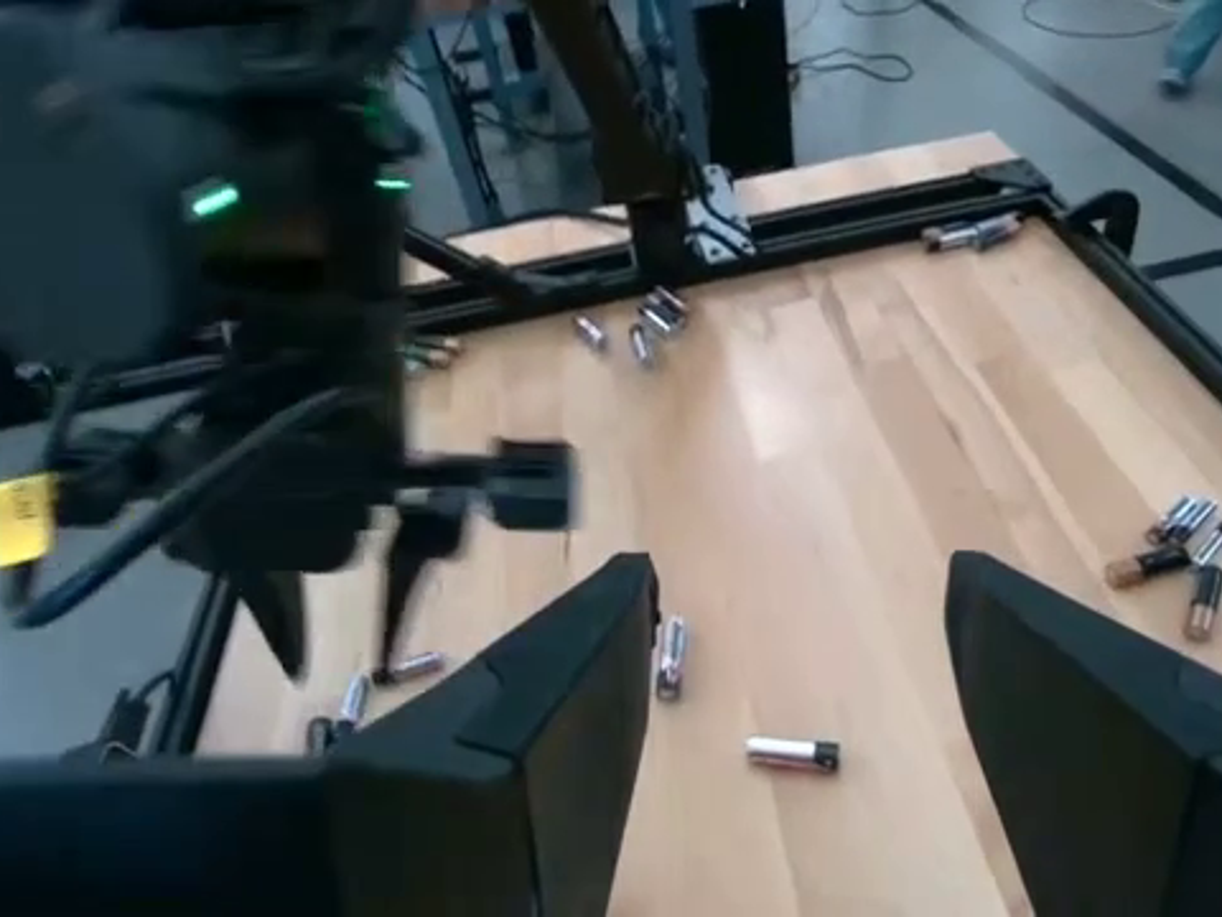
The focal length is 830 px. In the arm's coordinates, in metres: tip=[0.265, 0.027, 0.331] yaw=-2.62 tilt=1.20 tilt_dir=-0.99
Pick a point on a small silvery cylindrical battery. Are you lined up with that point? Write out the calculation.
Small silvery cylindrical battery: pixel (785, 752)
Spot straight below the gripper: below the picture
Error right in the picture ≈ -0.029 m
Error up in the picture ≈ 0.150 m
Picture right, in the arm's axes = (cos(yaw), sin(yaw)) = (cos(-2.62), sin(-2.62)) = (-0.867, -0.498)
Picture up, in the arm's axes = (-sin(yaw), cos(yaw)) = (0.498, -0.867)
Move = error right × picture right + error up × picture up = -0.029 × (-0.867, -0.498) + 0.150 × (0.498, -0.867) = (0.100, -0.116) m
New position = tip + move = (0.265, 0.027) + (0.100, -0.116) = (0.365, -0.089) m
Length of the move = √(0.100² + (-0.116)²) = 0.153 m
Lined up (within 0.02 m)? 0.153 ≥ 0.02, so no
